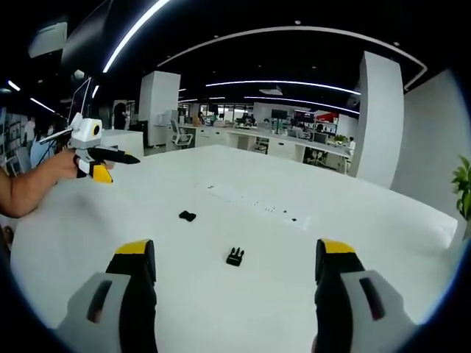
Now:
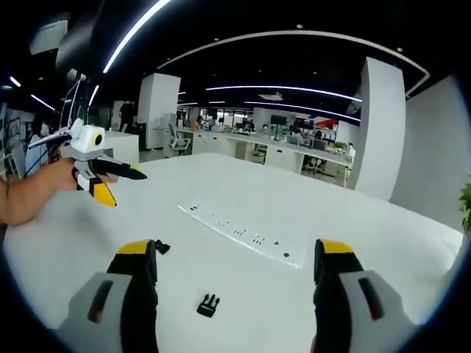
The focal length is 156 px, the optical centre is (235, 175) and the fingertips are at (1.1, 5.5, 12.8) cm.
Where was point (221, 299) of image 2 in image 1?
[245, 251]
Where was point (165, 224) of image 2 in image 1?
[182, 201]
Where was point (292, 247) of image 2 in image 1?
[298, 215]
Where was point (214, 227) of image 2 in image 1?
[231, 200]
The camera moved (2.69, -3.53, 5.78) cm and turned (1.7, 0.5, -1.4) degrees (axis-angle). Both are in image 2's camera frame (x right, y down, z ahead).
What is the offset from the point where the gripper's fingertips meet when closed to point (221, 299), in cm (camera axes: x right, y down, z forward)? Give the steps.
Match in image 1: (245, 251)
Lens distortion: too large to triangulate
Depth by eye ≈ 14.7 cm
Right of the camera ≈ -1.7 cm
Down from the camera ≈ 15.4 cm
Offset = (right, down, depth) - fingertips = (-1.7, 15.4, 14.7) - (1.1, 5.5, 12.8) = (-2.8, 9.9, 1.9) cm
Would the fingertips close on that exact spot? no
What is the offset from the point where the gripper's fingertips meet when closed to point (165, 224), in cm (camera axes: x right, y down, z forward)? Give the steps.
Match in image 1: (182, 201)
Lens distortion: too large to triangulate
Depth by eye ≈ 27.5 cm
Right of the camera ≈ -13.7 cm
Down from the camera ≈ 9.8 cm
Offset = (right, down, depth) - fingertips = (-13.7, 9.8, 27.5) - (1.1, 5.5, 12.8) = (-14.8, 4.3, 14.7) cm
Would the fingertips close on that exact spot? no
